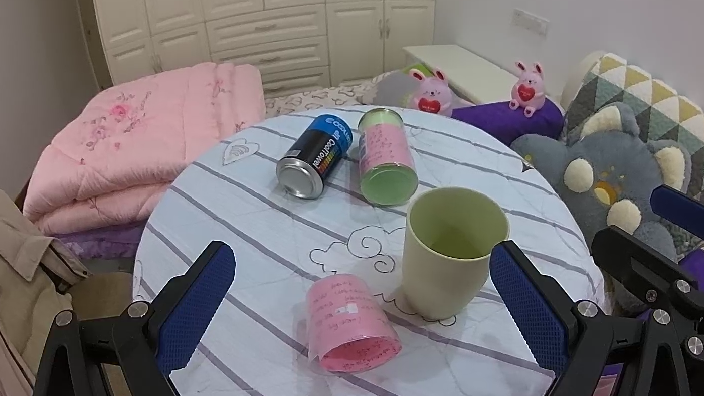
How far into the scene is the round striped table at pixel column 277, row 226, counting from the camera in inches?
=> 13.3 in
How wide is the pink-labelled green canister from the gripper's point of view in inches?
=> 2.4 in
Which one is farther, camera-wise: the pink-labelled green canister or the pink paper-wrapped cup?
=> The pink-labelled green canister
Need depth of the pink quilt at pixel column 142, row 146 from the camera. Answer in inches.
=> 29.9 in
